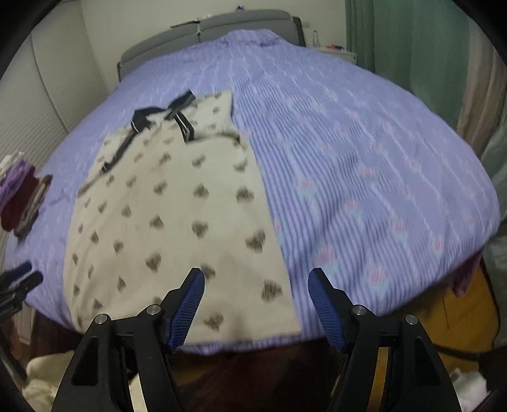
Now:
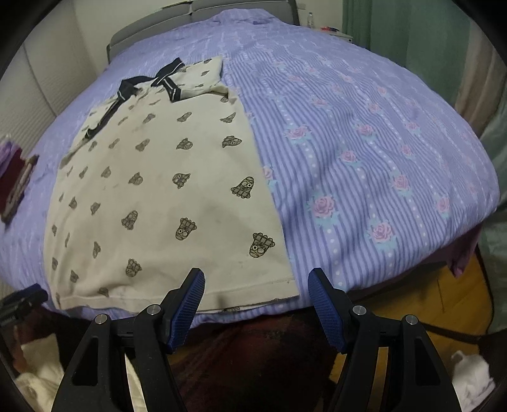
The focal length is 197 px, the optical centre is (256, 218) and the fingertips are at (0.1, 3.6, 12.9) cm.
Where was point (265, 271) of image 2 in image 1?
[274, 312]
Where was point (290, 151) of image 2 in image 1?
[297, 204]
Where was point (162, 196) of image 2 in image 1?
[183, 243]
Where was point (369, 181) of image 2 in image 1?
[368, 229]
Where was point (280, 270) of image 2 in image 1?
[286, 311]
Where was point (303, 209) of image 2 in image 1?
[307, 259]
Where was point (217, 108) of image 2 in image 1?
[230, 153]
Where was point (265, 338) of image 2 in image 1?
[273, 364]
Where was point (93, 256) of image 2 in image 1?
[118, 290]
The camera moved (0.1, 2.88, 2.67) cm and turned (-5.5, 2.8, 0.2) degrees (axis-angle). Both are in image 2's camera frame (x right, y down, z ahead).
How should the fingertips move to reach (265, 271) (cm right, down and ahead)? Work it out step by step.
Same point in image 1: (274, 312)
Lens distortion: too large to triangulate
Depth by eye ≈ 14.4 cm
Right of the camera = (x - centre x) * depth / focal length = (265 - 256) * 14.4 / 197 = 0.7 cm
Down from the camera = (y - centre y) * depth / focal length = (271 - 218) * 14.4 / 197 = 3.9 cm
From the fingertips = (right, down, depth) - fingertips = (0.7, 3.9, 14.4) - (0.1, 3.6, 12.9) = (0.6, 0.3, 1.5) cm
If I closed now, would that point be between the fingertips? maybe
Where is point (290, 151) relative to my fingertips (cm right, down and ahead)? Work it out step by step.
Same point in image 1: (297, 204)
Lens distortion: too large to triangulate
Depth by eye ≈ 17.5 cm
Right of the camera ≈ 3.2 cm
Down from the camera ≈ -6.3 cm
From the fingertips = (right, down, depth) - fingertips = (3.2, -6.3, 17.5) - (0.1, 3.6, 12.9) = (3.1, -9.9, 4.6) cm
If I closed now, would that point be between the fingertips? no
